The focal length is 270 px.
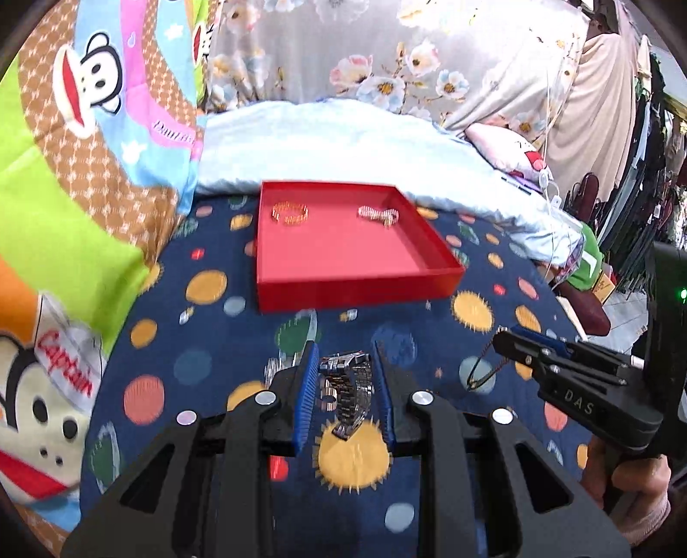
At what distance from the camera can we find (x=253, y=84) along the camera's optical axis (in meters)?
0.876

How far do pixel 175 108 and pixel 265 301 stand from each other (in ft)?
1.890

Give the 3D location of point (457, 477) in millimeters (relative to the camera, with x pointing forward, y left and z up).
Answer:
(42, -25, -44)

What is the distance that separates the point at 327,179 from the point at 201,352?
14.36 inches

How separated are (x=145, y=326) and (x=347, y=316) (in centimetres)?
22.5

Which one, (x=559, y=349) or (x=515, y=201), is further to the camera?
(x=515, y=201)

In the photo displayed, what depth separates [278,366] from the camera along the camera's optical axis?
230mm

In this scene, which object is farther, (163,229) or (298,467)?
(163,229)

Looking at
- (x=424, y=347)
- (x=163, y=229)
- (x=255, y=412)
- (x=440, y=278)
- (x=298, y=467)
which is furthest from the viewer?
(x=163, y=229)

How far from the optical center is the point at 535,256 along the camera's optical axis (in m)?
0.585

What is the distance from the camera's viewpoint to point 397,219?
0.439m

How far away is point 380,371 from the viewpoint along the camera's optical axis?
3.71 inches

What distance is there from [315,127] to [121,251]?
727 mm

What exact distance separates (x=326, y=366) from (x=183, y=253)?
11.77 inches

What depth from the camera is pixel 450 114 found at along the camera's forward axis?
41.04 inches

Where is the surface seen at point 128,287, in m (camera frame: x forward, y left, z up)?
(0.242, 0.259, -0.010)

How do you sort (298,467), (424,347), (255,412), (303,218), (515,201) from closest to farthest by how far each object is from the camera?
(255,412)
(298,467)
(424,347)
(303,218)
(515,201)

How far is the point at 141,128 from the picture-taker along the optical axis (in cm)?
34.1

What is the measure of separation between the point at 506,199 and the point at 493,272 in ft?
1.254

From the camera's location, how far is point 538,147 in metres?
0.985

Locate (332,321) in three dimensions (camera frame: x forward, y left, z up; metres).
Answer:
(0.276, 0.011, -0.045)

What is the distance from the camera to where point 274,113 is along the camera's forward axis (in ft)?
2.741

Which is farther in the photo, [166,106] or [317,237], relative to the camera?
[166,106]
